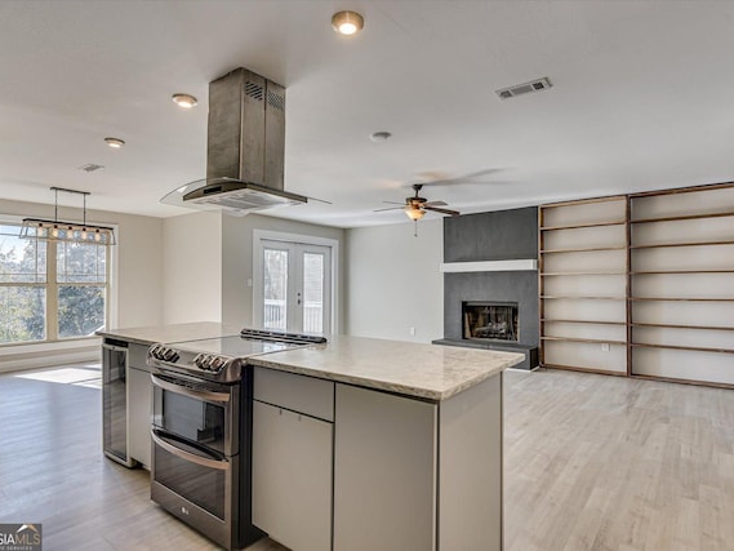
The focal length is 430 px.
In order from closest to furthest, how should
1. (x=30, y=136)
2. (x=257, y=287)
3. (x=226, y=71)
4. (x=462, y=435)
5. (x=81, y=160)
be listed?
(x=462, y=435) → (x=226, y=71) → (x=30, y=136) → (x=81, y=160) → (x=257, y=287)

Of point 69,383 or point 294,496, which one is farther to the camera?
point 69,383

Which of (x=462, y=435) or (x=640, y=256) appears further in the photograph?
(x=640, y=256)

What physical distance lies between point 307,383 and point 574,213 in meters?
5.50

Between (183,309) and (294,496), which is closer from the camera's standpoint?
(294,496)

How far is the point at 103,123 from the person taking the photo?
316 centimetres

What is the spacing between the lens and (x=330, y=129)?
330 centimetres

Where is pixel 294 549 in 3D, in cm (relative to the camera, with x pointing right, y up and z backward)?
(-33, -125, -196)

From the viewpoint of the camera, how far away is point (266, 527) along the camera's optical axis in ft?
6.81

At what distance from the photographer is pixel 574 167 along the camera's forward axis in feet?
14.1

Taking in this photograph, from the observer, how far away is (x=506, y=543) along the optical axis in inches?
83.4

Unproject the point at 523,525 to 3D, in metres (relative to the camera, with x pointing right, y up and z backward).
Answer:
(0.83, -1.33, -2.27)

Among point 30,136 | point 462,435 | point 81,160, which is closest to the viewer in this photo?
point 462,435

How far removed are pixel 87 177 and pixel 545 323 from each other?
6.22 meters

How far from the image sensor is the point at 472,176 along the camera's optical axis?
4652 mm

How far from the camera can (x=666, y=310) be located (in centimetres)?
543

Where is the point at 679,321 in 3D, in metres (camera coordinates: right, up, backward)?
(3.93, -0.58, -5.33)

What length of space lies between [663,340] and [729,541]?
3.95 m

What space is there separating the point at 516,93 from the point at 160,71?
2106mm

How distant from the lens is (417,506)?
1.57 m

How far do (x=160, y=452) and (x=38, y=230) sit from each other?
5282mm

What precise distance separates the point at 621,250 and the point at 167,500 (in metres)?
5.83

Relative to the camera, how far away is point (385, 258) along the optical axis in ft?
27.5
